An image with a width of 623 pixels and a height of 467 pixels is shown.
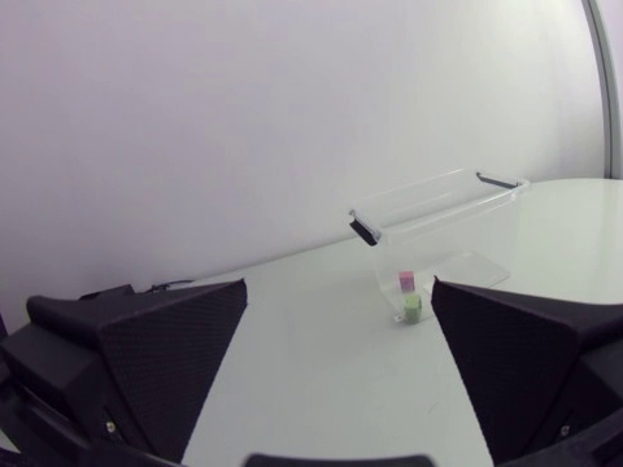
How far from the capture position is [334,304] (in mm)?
554

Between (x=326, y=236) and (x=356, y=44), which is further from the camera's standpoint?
(x=326, y=236)

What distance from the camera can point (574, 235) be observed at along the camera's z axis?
1.526 ft

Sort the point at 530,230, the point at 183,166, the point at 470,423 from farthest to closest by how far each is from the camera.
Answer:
the point at 183,166 → the point at 530,230 → the point at 470,423

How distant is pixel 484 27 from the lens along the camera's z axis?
63.3 cm

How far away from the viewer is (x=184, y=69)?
610 millimetres

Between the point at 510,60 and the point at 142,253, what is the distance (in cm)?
131.2

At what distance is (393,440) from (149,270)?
30.86 inches

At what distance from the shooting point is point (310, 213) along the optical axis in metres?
0.785

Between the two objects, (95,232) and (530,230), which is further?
(95,232)

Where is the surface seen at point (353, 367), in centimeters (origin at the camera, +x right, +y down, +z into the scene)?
(5.7, 19.5, 39.2)

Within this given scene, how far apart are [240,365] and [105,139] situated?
2.221 ft

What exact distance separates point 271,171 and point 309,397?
0.542 meters

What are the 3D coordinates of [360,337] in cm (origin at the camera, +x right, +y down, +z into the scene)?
(7.5, 16.8, 44.6)

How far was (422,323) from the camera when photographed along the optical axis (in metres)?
0.431

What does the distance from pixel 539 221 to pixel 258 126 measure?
751 mm

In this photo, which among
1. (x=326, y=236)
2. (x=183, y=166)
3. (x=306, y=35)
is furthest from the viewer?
(x=326, y=236)

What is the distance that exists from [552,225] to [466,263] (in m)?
0.371

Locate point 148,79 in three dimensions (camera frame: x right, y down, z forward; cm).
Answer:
(-43.5, -38.4, 60.3)

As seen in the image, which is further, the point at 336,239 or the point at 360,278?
the point at 336,239

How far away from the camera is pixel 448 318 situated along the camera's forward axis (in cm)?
9.0

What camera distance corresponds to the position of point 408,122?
72.6 centimetres

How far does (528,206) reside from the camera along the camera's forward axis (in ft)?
2.179
